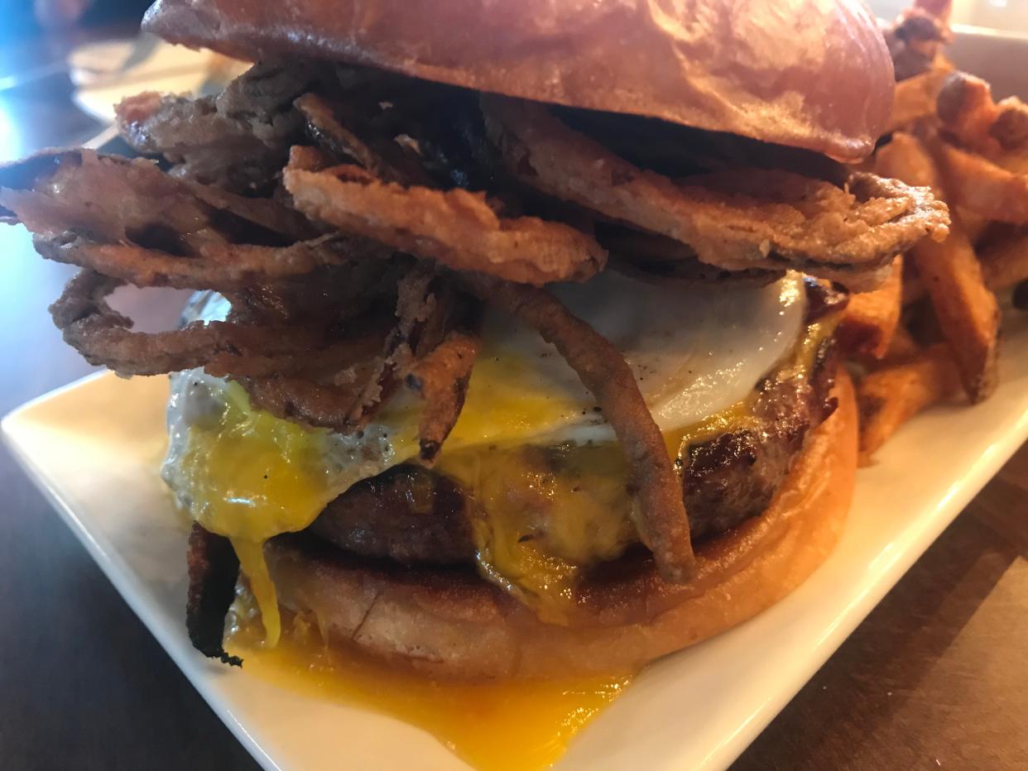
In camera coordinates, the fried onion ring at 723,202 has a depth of 17 centimetres.
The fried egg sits 19 centimetres from the camera.
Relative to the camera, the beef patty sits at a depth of 19 centimetres.
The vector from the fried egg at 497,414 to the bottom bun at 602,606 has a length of 4 centimetres.
